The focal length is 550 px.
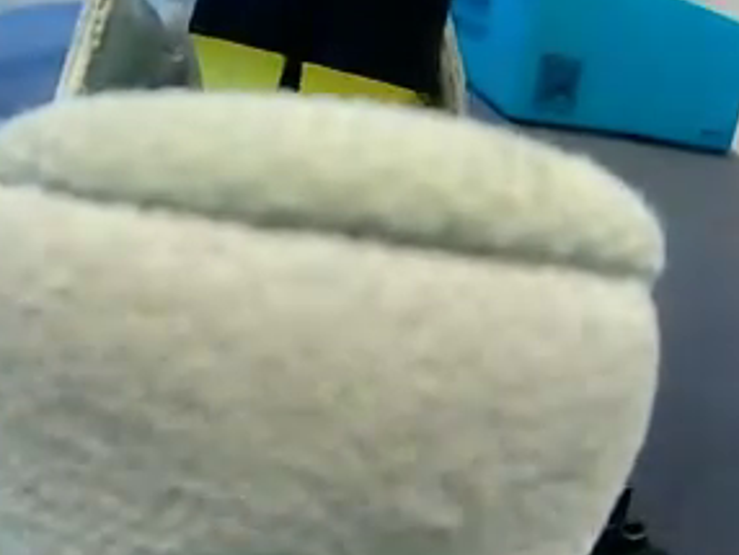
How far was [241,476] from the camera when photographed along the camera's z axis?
1.47 inches

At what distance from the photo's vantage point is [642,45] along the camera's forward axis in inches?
16.01

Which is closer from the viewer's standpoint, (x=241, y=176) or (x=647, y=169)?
(x=241, y=176)

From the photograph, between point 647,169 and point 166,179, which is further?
point 647,169

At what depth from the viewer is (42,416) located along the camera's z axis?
0.118ft

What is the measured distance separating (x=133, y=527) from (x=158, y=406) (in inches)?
0.44

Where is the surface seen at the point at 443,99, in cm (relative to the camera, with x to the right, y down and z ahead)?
(1.4, -3.1, 9.2)

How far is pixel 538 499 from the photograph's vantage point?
0.137 ft

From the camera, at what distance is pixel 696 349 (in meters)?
0.215

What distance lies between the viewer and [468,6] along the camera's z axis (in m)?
0.486

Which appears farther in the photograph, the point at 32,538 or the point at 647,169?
the point at 647,169

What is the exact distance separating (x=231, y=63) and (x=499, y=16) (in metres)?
0.410

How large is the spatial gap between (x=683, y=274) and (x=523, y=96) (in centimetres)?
21.7

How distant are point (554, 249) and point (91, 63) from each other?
3.59 inches

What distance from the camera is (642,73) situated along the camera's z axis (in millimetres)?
424

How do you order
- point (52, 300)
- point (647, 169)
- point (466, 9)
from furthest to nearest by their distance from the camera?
point (466, 9) > point (647, 169) > point (52, 300)

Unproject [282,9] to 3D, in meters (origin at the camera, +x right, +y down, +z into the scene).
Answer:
(-0.014, -0.047, 0.086)

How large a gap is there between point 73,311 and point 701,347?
25.6 cm

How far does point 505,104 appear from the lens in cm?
43.7

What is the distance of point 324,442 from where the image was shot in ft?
0.124

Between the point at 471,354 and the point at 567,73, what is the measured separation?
1.443 feet

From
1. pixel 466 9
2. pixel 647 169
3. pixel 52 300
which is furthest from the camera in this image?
pixel 466 9

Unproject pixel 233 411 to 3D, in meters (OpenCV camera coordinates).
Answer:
(-0.009, 0.010, 0.037)
